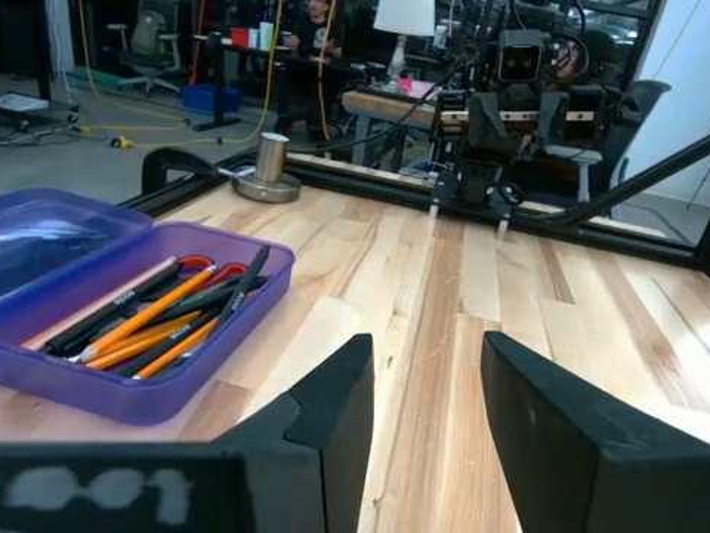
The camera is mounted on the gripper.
Q1. what is distance between the spot at (142,296) and the spot at (201,132)
I need it in cm.
A1. I get 429.8 cm.

Q2. what is distance between the spot at (651,467) and the spot at (395,345)
I need it in cm.
A2. I get 35.8 cm.

Q3. what is distance between the spot at (413,404) and the spot at (111,184)
I need it in cm.
A3. I get 311.6 cm.

Q4. Report the depth value at the spot at (413,404). I need it in cm.
A4. It's roughly 33.7 cm from the lens.

Q5. Does the spot at (651,467) lie farther from the camera than the spot at (200,49)? Answer yes or no.
A5. No

Q6. Under 190 cm from the camera, the spot at (111,184)? Answer yes or no.
A6. No

Q7. Which of the spot at (201,132) and the spot at (142,296) is at the front, depth-wise?
A7. Pretty sure it's the spot at (142,296).

Q8. Give me the depth of the spot at (395,345). I need it in cm.
A8. It's about 40.2 cm away.

